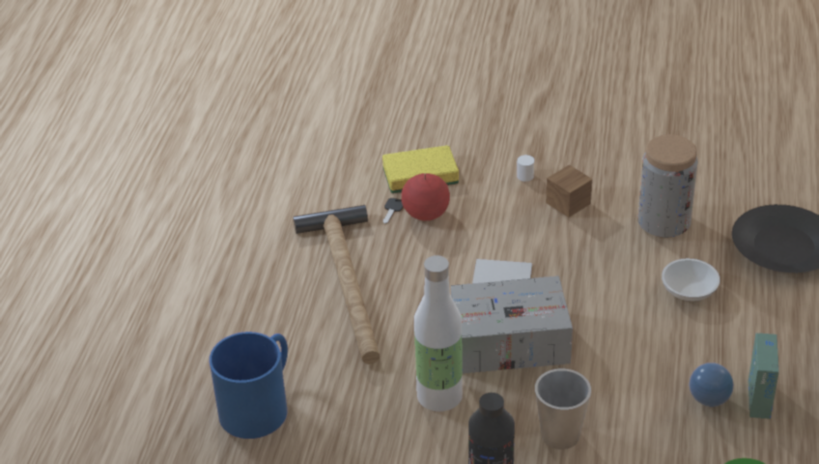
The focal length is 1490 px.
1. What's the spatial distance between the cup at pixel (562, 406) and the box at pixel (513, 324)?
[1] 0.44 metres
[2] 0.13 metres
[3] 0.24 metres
[2]
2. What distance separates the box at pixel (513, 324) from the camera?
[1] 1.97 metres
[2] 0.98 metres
[1]
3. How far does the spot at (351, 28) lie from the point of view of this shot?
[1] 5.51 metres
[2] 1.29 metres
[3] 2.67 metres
[3]
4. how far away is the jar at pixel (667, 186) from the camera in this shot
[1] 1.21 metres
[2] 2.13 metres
[2]
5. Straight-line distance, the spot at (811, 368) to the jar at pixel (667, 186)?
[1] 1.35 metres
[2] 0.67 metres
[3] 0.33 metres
[3]
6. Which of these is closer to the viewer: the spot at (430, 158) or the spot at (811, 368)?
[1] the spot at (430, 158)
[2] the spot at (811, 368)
[2]
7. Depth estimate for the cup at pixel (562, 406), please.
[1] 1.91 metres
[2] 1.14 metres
[1]
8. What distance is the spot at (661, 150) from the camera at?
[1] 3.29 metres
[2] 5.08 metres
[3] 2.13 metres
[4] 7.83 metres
[3]
